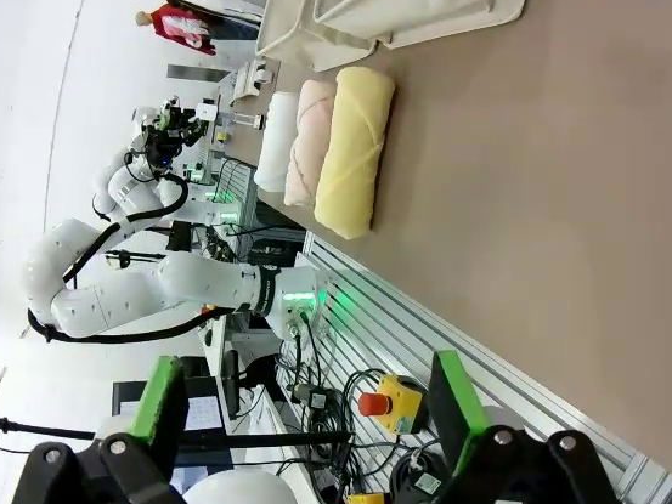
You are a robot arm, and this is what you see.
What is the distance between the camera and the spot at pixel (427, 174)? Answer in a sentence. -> From where the picture was taken, the spot at pixel (427, 174) is about 49.5 centimeters away.
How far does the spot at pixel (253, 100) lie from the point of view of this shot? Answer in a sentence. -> Looking through the camera, the spot at pixel (253, 100) is about 215.1 centimeters away.
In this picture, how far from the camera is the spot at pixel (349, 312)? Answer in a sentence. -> In camera coordinates, the spot at pixel (349, 312) has a depth of 96.9 centimeters.
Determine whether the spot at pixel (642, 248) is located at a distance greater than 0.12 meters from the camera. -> yes
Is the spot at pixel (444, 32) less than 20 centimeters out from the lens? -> no
